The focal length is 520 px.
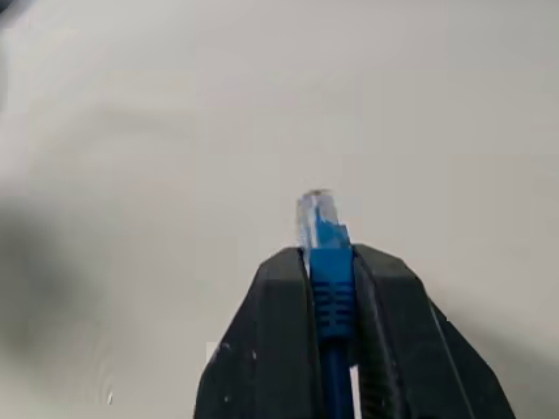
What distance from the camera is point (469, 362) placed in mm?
69

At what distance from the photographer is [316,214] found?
101 millimetres

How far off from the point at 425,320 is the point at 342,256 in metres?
0.021

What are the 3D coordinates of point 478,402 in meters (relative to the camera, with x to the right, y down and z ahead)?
(0.025, 0.024, 0.063)

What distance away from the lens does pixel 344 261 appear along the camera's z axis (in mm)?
87

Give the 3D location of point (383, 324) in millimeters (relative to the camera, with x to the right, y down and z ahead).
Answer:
(14, 16, 70)

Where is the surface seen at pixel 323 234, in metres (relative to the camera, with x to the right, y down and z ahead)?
(0.008, 0.004, 0.093)

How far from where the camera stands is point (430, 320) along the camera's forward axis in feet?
0.233

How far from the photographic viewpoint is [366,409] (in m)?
0.076

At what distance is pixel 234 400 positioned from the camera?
0.063 m

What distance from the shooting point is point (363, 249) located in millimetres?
91

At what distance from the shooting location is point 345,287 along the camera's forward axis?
3.32 inches

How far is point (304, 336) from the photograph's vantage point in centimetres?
6.8

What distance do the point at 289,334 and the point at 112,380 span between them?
143 millimetres
